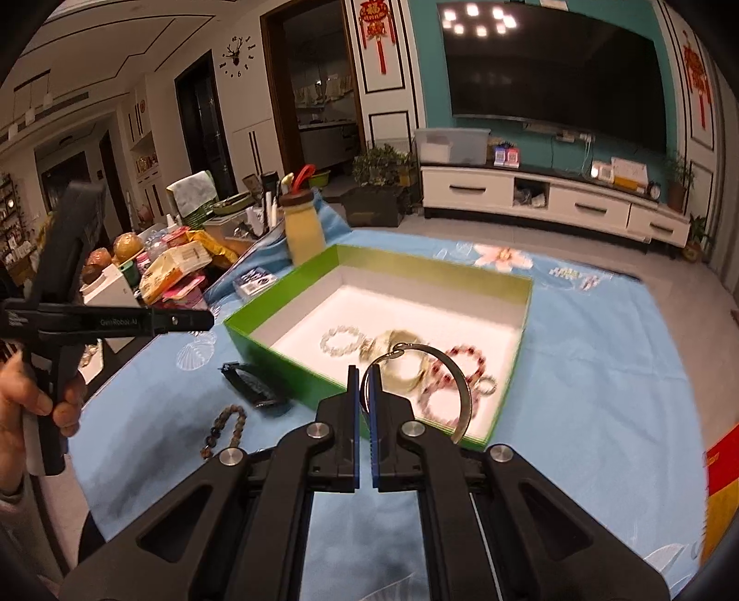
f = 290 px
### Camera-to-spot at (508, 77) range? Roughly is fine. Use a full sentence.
The range from the camera to the spot at (508, 77) is 1.2 m.

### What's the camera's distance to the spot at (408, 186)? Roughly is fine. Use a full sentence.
From the viewpoint of this photo, the spot at (408, 186) is 1.9 m away.

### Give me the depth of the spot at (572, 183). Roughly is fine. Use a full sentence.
Seen from the camera, the spot at (572, 183) lies at a depth of 1.3 m.

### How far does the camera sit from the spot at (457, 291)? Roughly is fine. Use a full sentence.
The spot at (457, 291) has a depth from the camera of 0.3 m.

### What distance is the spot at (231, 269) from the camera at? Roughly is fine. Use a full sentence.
The camera sees the spot at (231, 269) at a depth of 0.5 m.

